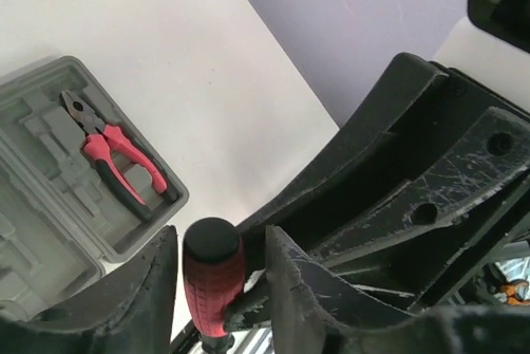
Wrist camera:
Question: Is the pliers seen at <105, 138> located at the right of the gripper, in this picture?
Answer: No

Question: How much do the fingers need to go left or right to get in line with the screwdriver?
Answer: Best guess: 0.2 centimeters left.

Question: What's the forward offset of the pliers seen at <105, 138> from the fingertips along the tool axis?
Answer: Close to 23.3 centimeters.

